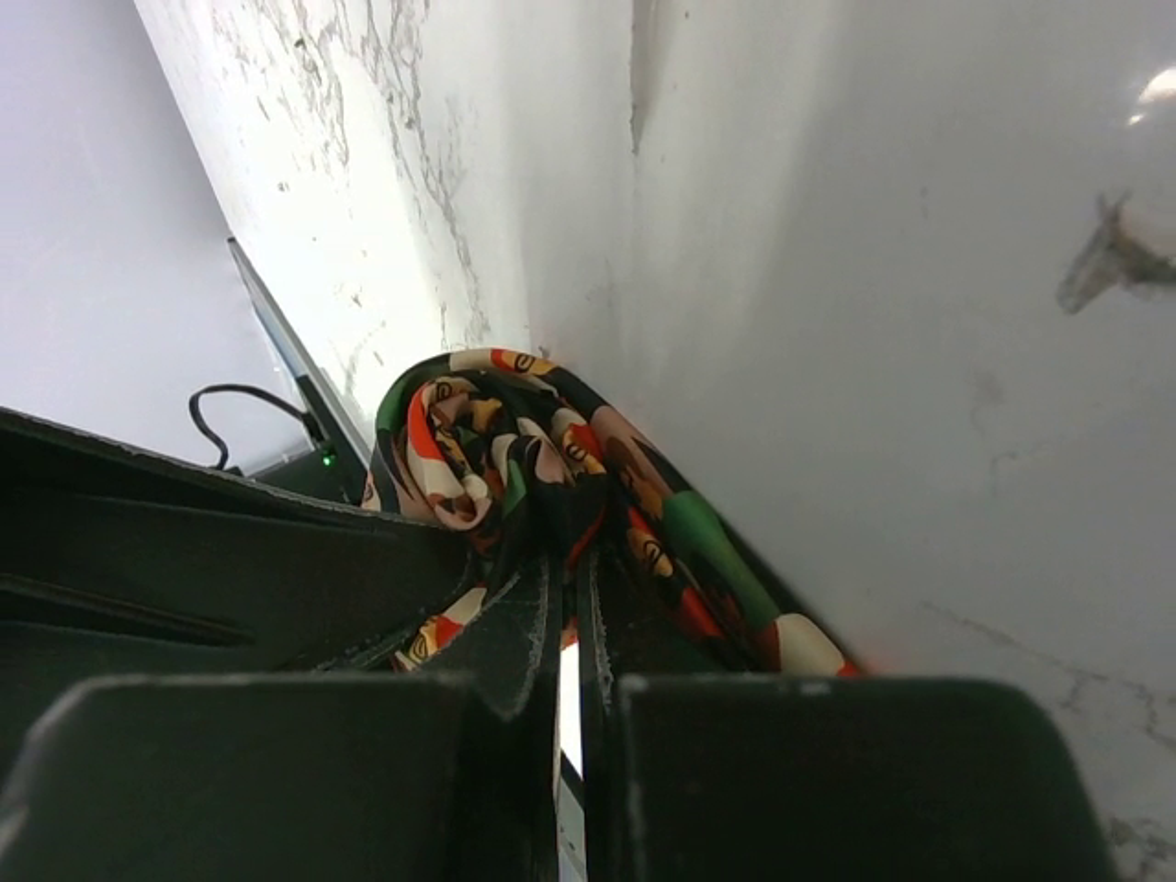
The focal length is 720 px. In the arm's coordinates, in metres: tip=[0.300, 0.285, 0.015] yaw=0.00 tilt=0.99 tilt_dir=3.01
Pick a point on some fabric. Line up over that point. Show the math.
Fabric: at (500, 451)
Spot straight below the gripper: (606, 526)
Gap right in the image ≈ -0.005 m
Gap up in the image ≈ 0.029 m
Image right, in the arm's axes = (cos(yaw), sin(yaw)) = (cos(0.00), sin(0.00)) = (1.000, 0.000)
Image up, in the arm's axes = (-sin(yaw), cos(yaw)) = (0.000, 1.000)
Move = gap right × image right + gap up × image up = -0.005 × (1.000, 0.000) + 0.029 × (0.000, 1.000) = (-0.005, 0.029) m
New position = tip + move = (0.300, 0.285) + (-0.005, 0.029) = (0.295, 0.314) m
Distance to move = √((-0.005)² + 0.029²) = 0.029 m
Lined up before moving (within 0.02 m)? 0.029 ≥ 0.02, so no
